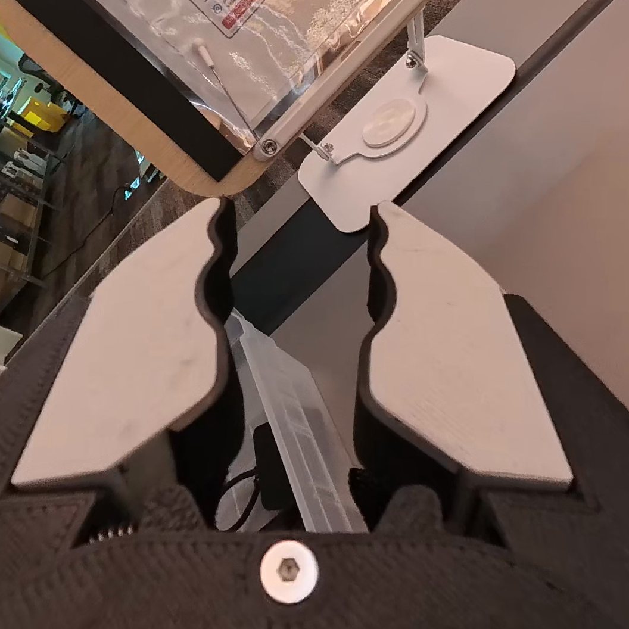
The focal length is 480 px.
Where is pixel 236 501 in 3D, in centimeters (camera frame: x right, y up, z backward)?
(-6.4, -14.6, -42.6)

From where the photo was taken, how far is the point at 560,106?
14.41 inches

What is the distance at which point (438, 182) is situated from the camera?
0.418m

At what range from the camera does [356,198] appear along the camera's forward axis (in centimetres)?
47.4

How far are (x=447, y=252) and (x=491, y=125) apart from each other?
360 mm

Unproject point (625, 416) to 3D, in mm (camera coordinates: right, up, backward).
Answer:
(45, -13, -74)

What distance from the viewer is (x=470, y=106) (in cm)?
42.2

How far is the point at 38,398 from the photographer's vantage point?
0.075 m

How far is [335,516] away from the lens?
287 millimetres

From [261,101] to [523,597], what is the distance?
1.168 feet

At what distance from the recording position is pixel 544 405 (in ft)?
0.247

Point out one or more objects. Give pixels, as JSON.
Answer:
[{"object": "clear plastic box", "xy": [289, 422]}]

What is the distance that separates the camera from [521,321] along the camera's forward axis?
89 millimetres
